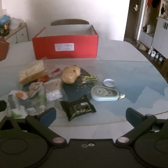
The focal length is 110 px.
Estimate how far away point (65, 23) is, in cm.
114.6
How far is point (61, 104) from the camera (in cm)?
25.3
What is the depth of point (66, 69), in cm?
33.3
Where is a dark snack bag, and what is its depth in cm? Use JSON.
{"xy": [78, 108], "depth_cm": 25.1}
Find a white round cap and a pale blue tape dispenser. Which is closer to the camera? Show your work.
White round cap: pixel (109, 83), depth ≈ 34.9 cm
Pale blue tape dispenser: pixel (105, 93), depth ≈ 31.1 cm
Compare the depths: 31.1 < 34.9
Closer to the camera: pale blue tape dispenser
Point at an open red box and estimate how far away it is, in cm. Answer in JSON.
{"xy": [66, 47], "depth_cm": 43.6}
